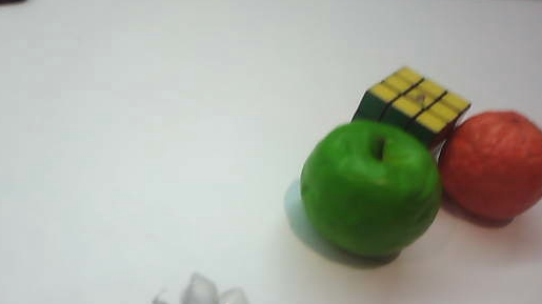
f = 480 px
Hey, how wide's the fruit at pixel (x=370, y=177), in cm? About 7.6 centimetres.
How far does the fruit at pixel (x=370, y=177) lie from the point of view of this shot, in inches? About 10.1 inches.
